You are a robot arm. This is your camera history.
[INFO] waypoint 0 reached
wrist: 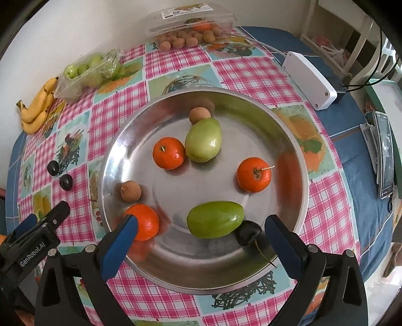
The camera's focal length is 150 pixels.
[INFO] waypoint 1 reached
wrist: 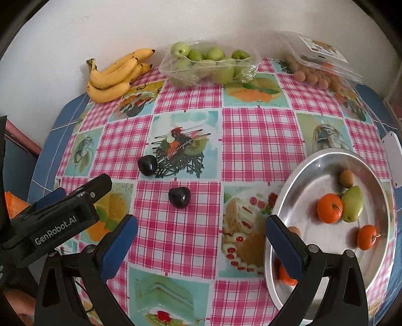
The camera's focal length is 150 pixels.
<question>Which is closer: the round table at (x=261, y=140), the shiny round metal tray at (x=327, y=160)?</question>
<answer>shiny round metal tray</answer>
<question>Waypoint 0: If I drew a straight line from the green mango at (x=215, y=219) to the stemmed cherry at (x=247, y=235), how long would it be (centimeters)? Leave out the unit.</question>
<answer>4</answer>
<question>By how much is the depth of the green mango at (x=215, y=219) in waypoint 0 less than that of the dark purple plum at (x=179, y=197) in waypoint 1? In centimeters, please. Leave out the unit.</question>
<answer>4</answer>
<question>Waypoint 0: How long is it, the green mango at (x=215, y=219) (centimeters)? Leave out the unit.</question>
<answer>5</answer>
